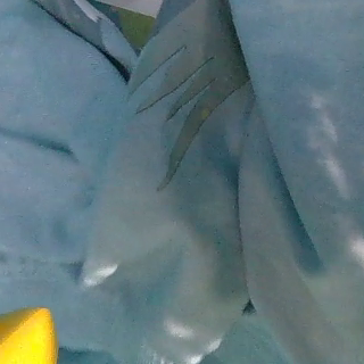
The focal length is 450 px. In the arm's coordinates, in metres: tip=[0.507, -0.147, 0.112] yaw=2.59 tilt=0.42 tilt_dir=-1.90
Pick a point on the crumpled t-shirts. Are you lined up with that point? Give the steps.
Crumpled t-shirts: at (191, 171)
Where the gripper would land: (233, 281)
Gap right in the image ≈ -0.011 m
Gap up in the image ≈ 0.031 m
Image right, in the arm's axes = (cos(yaw), sin(yaw)) = (cos(2.59), sin(2.59)) = (-0.852, 0.524)
Image up, in the arm's axes = (-sin(yaw), cos(yaw)) = (-0.524, -0.852)
Move = gap right × image right + gap up × image up = -0.011 × (-0.852, 0.524) + 0.031 × (-0.524, -0.852) = (-0.007, -0.032) m
Target = tip + move = (0.507, -0.147) + (-0.007, -0.032) = (0.500, -0.179) m
Length of the move = √((-0.007)² + (-0.032)²) = 0.033 m
Lined up (within 0.02 m)? 0.033 ≥ 0.02, so no
